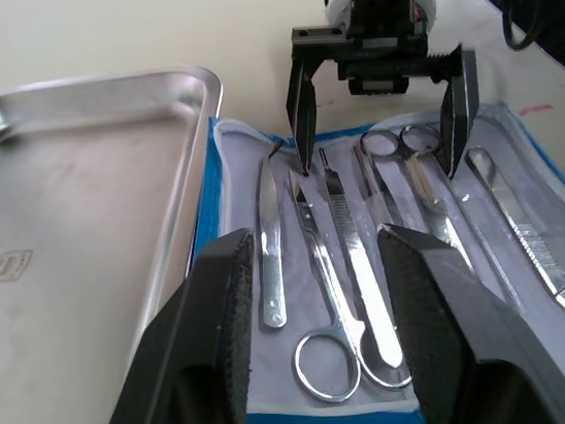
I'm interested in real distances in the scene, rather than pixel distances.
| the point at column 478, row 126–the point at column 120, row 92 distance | 246 mm |
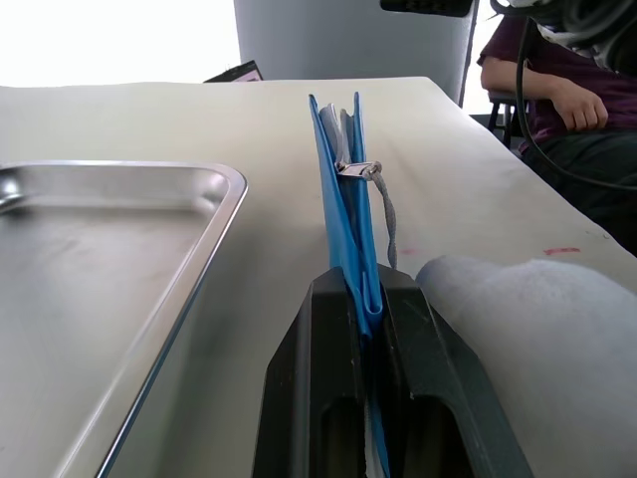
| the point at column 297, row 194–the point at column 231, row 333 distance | 135 mm |
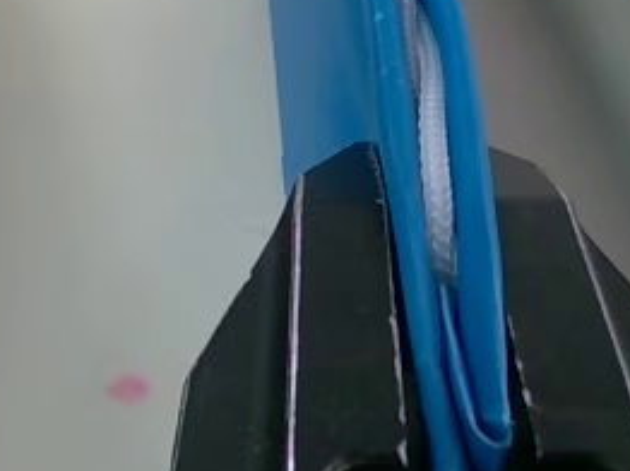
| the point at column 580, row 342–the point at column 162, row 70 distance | 145 mm |
